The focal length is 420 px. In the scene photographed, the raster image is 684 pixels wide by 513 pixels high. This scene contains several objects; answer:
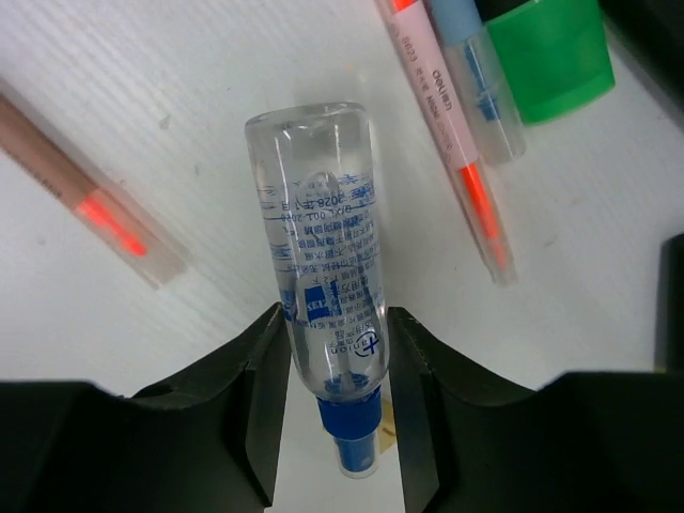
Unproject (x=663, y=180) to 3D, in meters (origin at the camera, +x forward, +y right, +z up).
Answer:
(0.141, 0.110, 0.025)

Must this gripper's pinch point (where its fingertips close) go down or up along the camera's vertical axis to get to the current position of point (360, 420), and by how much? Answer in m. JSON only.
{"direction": "down", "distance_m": 0.031}

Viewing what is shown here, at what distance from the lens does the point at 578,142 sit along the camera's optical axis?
0.134 metres

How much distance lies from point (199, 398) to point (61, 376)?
158 mm

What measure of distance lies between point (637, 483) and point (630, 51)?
0.440ft

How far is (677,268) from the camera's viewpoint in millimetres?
153

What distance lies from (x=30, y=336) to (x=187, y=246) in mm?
85

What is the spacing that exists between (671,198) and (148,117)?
0.177 meters

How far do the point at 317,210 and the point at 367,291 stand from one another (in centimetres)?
2.8

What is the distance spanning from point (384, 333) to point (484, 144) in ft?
0.222

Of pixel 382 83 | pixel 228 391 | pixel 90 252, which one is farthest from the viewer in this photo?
pixel 90 252

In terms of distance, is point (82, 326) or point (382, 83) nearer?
point (382, 83)

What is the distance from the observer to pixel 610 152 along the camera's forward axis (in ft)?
0.446

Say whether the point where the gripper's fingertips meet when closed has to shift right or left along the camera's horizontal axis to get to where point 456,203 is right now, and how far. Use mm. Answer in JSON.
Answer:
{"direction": "right", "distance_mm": 41}

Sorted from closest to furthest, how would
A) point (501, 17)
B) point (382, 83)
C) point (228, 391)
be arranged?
1. point (228, 391)
2. point (501, 17)
3. point (382, 83)

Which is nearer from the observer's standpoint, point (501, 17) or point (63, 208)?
point (501, 17)

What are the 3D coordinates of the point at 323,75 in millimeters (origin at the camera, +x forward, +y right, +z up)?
(124, -4, 53)

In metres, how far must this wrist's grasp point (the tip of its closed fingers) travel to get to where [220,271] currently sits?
0.047

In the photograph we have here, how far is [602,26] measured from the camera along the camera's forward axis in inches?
4.20

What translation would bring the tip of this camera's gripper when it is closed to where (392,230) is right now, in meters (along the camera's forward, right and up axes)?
(0.000, 0.019, 0.029)

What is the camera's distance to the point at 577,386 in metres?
0.034

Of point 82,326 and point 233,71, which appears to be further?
point 82,326

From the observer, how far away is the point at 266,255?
15.4 cm

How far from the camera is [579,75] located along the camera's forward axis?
109 mm

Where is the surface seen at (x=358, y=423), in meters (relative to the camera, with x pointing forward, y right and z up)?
(0.132, 0.006, -0.053)

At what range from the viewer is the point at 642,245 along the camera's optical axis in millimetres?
153

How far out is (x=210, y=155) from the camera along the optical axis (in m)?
0.136
